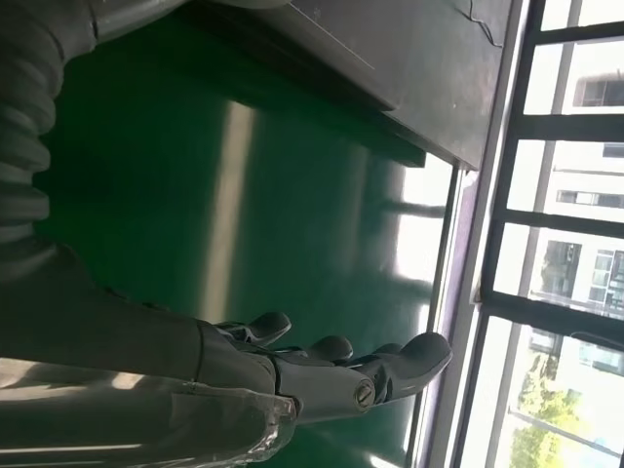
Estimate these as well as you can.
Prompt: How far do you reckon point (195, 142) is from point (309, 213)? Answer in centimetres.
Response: 16.5 centimetres

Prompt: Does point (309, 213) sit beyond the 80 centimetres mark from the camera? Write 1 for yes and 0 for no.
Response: 0

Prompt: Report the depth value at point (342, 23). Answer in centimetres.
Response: 36.3 centimetres

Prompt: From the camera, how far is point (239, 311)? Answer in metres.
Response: 0.424 metres

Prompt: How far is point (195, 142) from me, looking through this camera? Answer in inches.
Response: 14.0 inches

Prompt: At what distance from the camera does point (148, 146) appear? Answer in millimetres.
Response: 327 millimetres

